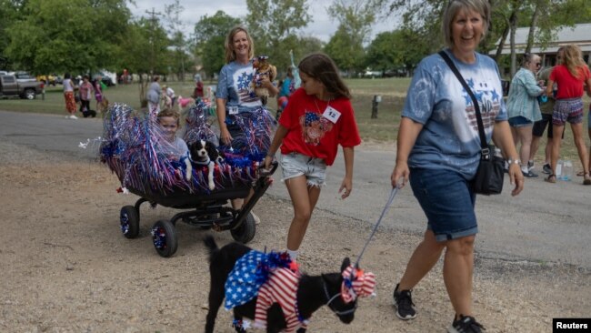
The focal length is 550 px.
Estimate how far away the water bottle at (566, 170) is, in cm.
878.9
